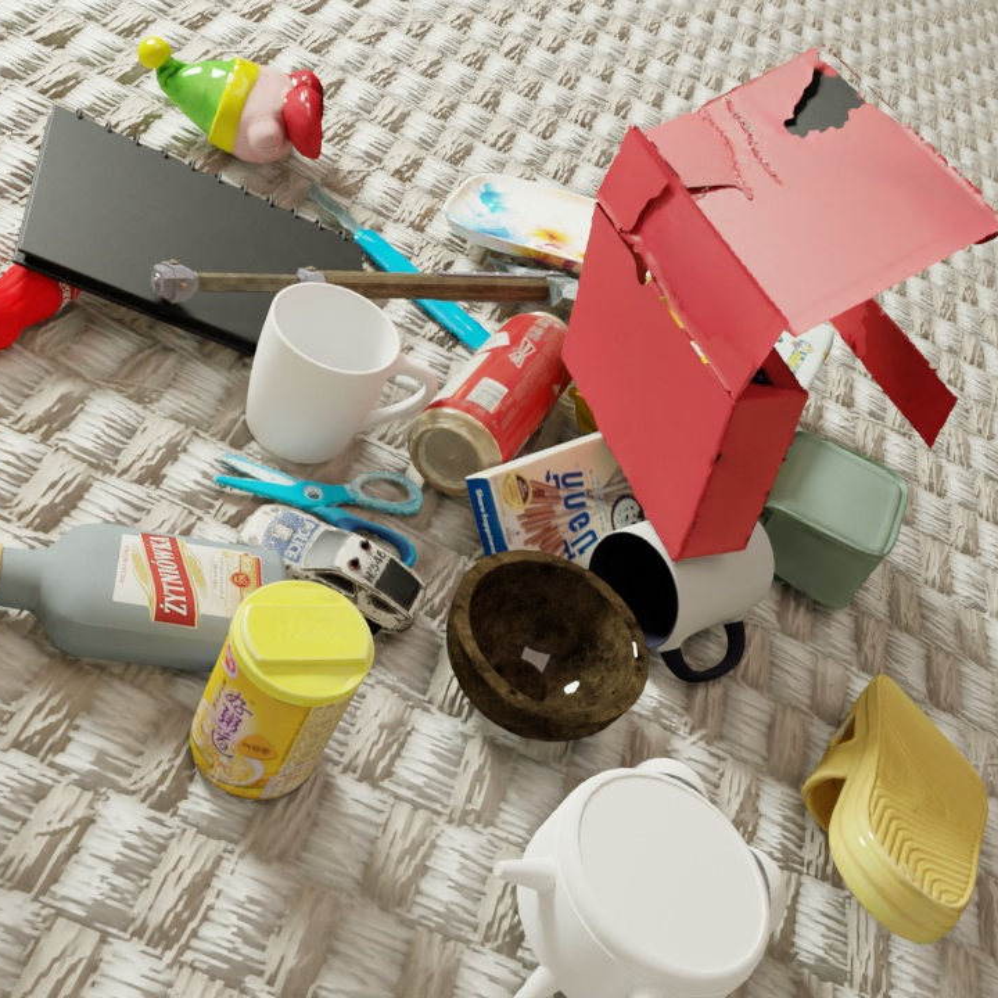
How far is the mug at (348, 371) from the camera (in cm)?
80.3
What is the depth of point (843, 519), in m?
0.914
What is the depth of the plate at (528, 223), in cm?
105.6
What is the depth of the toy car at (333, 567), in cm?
73.5
